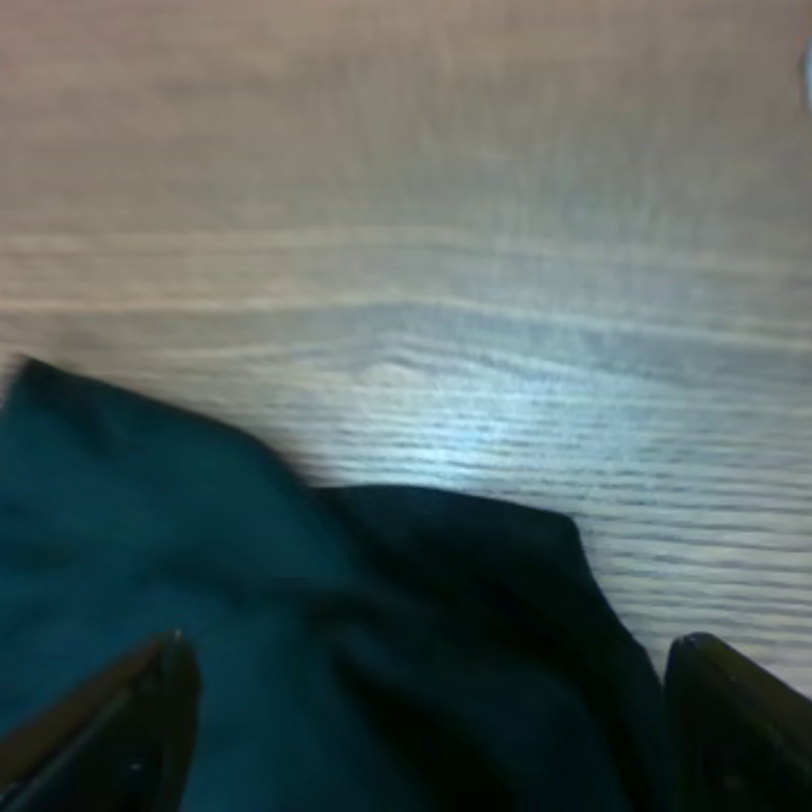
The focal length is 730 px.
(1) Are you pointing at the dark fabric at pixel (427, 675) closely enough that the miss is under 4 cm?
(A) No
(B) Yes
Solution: (A) No
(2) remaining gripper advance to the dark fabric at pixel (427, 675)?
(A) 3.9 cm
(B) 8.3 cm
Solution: (B) 8.3 cm
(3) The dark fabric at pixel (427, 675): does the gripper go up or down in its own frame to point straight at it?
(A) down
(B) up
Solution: (A) down
